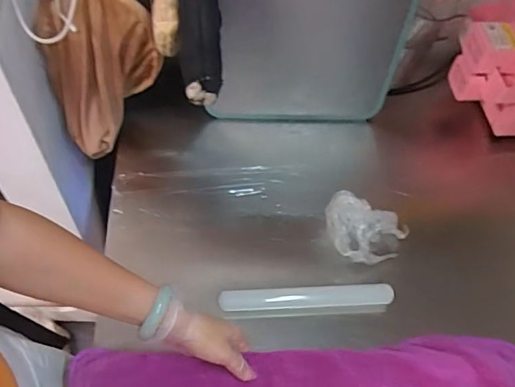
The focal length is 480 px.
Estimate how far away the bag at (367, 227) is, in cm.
65.7
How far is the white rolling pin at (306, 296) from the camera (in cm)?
62.1
